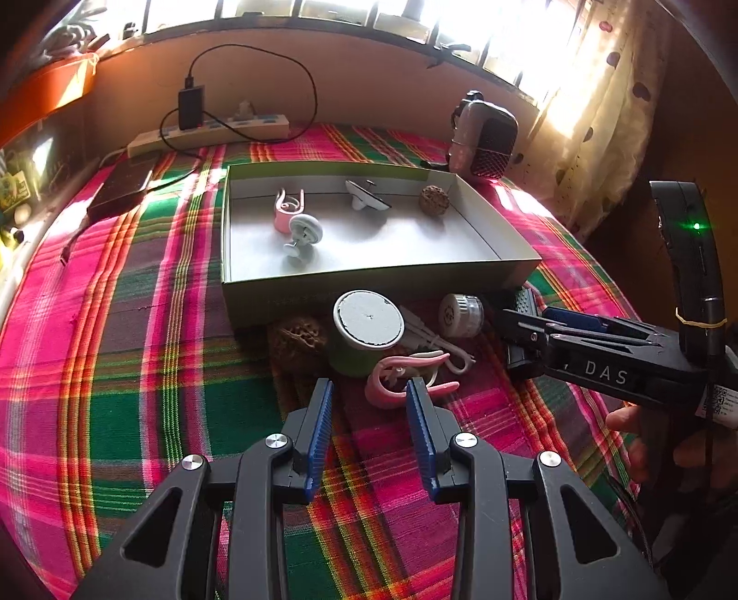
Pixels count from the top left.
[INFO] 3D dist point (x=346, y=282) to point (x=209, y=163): 27 cm
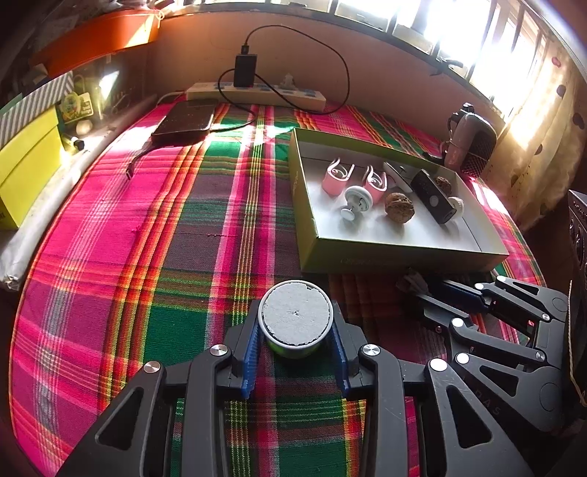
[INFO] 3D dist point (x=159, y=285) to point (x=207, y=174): 12 cm
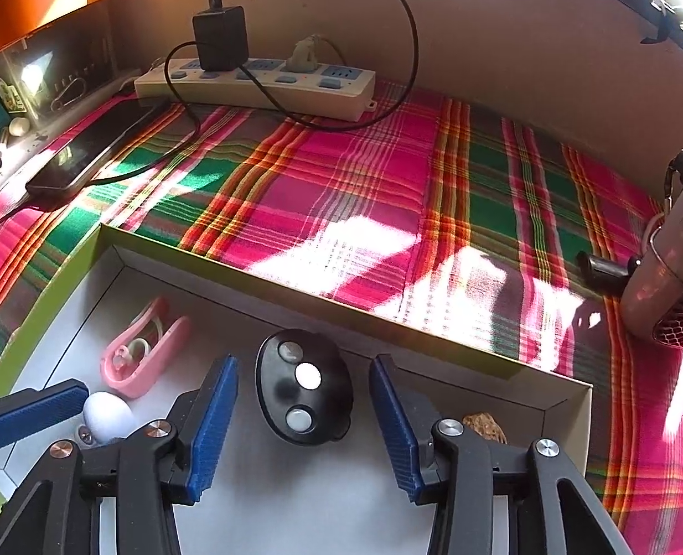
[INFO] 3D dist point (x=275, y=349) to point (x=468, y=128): 28 cm
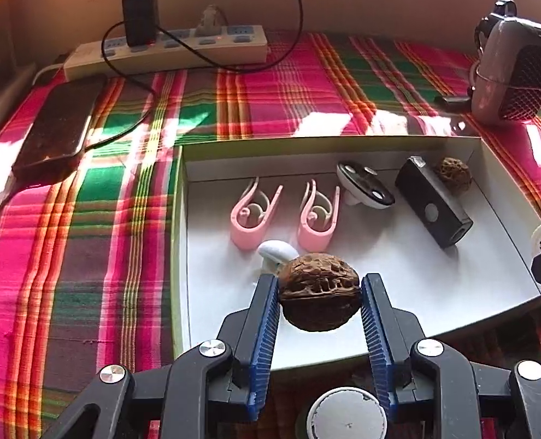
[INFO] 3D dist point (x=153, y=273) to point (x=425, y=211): 18 cm
